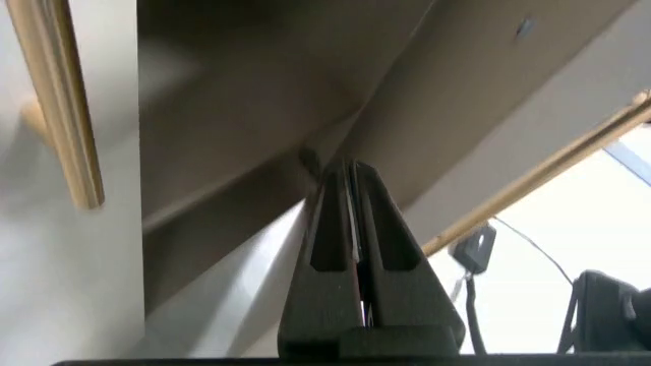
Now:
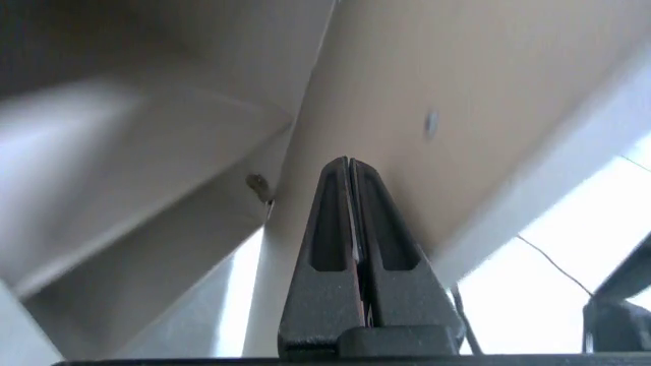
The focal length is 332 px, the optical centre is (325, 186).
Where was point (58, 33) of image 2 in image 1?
out of view
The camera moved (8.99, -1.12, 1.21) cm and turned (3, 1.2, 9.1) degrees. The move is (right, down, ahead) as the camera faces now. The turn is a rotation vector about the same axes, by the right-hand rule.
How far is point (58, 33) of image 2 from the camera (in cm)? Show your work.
Match in image 1: out of view, so can't triangulate
Depth ≈ 50.4 cm
